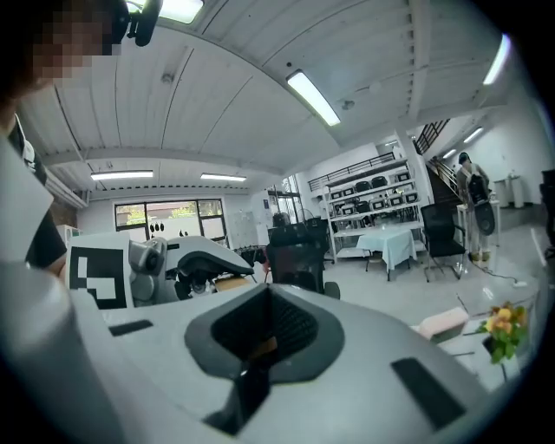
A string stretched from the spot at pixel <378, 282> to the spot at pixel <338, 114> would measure 9 feet.
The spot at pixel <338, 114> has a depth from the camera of 6 feet.
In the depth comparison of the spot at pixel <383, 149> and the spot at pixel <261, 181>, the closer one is the spot at pixel <261, 181>.
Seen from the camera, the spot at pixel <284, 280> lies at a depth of 3 feet.
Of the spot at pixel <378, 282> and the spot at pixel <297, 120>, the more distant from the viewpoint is the spot at pixel <297, 120>.
